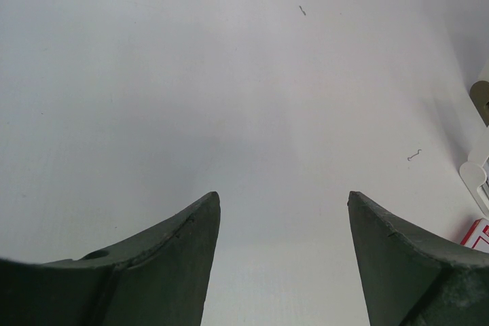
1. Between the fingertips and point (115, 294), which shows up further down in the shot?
Point (115, 294) is further down in the shot.
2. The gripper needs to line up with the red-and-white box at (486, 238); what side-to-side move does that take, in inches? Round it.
Something like 7 inches to the right.
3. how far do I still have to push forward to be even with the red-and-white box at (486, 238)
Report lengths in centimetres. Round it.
Approx. 3 centimetres.
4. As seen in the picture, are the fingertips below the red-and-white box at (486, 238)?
No.
